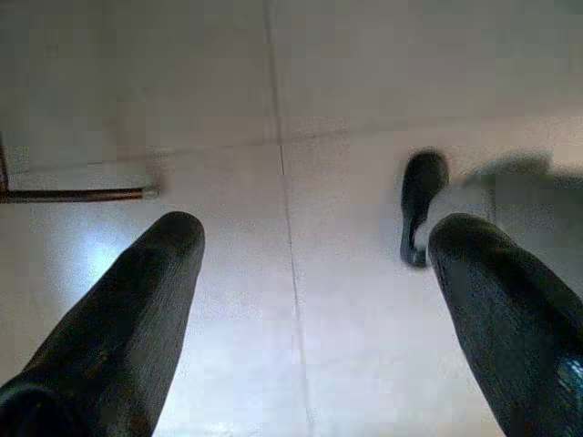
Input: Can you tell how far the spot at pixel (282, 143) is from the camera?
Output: 59.6 cm, roughly.
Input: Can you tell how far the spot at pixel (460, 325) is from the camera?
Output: 8.7 cm, roughly.
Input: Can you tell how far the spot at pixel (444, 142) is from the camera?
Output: 56.8 cm, roughly.
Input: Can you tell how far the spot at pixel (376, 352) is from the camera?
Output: 66.5 cm, roughly.
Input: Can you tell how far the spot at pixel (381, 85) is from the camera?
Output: 56.1 cm, roughly.
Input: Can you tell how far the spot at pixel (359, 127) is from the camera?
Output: 57.8 cm, roughly.
